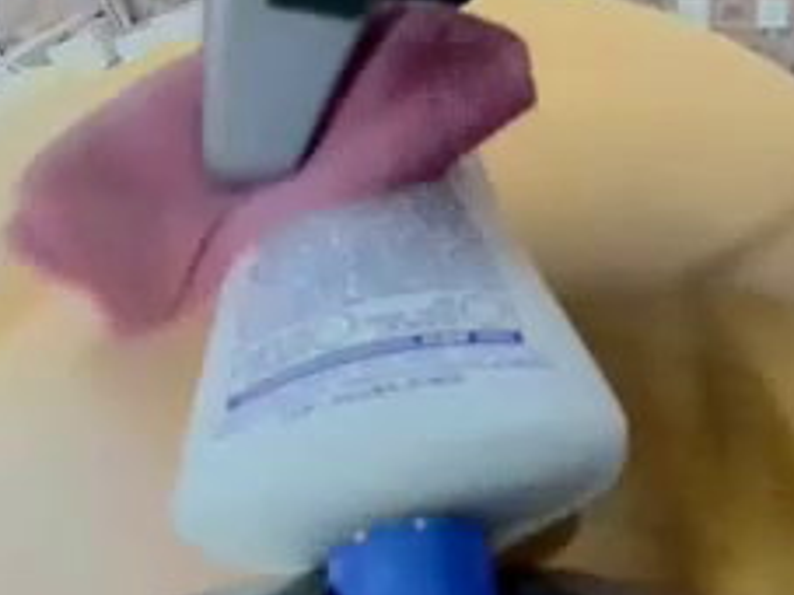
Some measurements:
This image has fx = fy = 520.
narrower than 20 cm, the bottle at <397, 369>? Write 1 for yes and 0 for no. 1
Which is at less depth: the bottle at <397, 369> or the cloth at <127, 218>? the bottle
